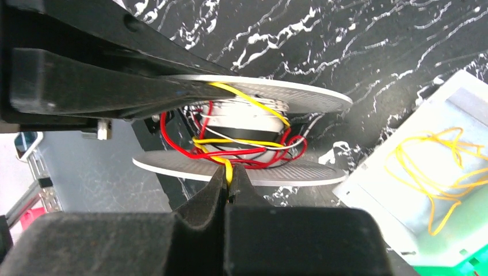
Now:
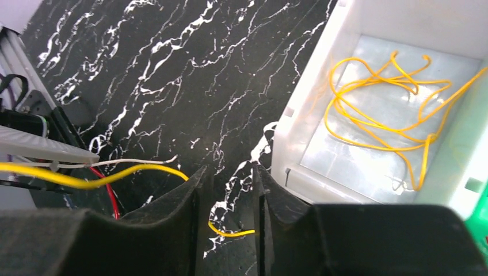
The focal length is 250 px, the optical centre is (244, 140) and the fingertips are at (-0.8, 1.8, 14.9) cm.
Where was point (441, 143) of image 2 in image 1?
[464, 204]
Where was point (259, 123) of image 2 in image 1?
[331, 139]
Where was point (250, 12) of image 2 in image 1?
[349, 35]
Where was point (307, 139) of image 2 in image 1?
[367, 165]
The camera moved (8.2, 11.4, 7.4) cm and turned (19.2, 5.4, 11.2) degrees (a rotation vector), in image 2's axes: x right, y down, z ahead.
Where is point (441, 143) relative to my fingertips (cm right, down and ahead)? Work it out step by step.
Match in image 1: (464, 204)
Lens distortion: small
Corrected for the turn = (464, 204) rotated by (-19.2, -5.4, -11.2) degrees = (464, 248)
Shift in y = 248 − 143 = 105 px
Pixels from centre = 248 − 140 = 108 px
Depth = (focal length × move down − pixels from centre × move ahead) ÷ shift = (250 × 11.4 − 108 × 7.4) ÷ 105 = (2850 − 799.2) ÷ 105 = 2050.8 ÷ 105 = 19.5 cm
Right of the camera ≈ 15.6 cm
Down from the camera ≈ 0.2 cm
Offset = (right, down, depth) − fingertips = (15.6, 0.2, 19.5) − (-0.8, 1.8, 14.9) = (16.4, -1.6, 4.6) cm
Between the fingers? no
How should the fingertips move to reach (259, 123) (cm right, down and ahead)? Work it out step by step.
Match in image 1: (331, 139)
Lens distortion: small
Corrected for the turn = (331, 139) rotated by (-19.2, -5.4, -11.2) degrees = (315, 209)
Shift in y = 209 − 123 = 86 px
Pixels from centre = 209 − 140 = 69 px
Depth = (focal length × move down − pixels from centre × move ahead) ÷ shift = (250 × 11.4 − 69 × 7.4) ÷ 86 = (2850 − 510.6) ÷ 86 = 2339.4 ÷ 86 = 27.2 cm
Right of the camera = (x − centre x) × depth ÷ focal length = (259 − 244) × 27.2 ÷ 250 = 1.6 cm
Down from the camera = (y − centre y) × depth ÷ focal length = (123 − 140) × 27.2 ÷ 250 = -1.8 cm
Offset = (right, down, depth) − fingertips = (1.6, -1.8, 27.2) − (-0.8, 1.8, 14.9) = (2.4, -3.6, 12.3) cm
Between the fingers? no
